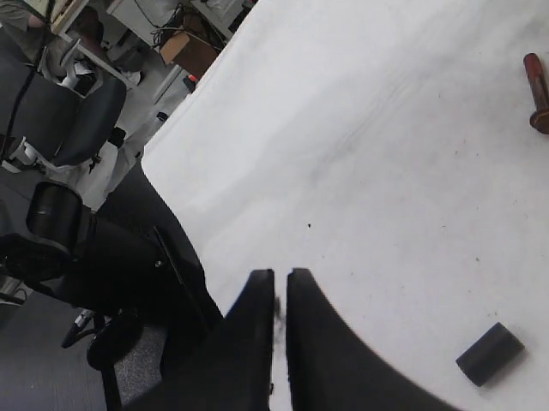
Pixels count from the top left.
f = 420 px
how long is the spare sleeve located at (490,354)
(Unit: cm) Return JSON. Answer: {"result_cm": 3.3}
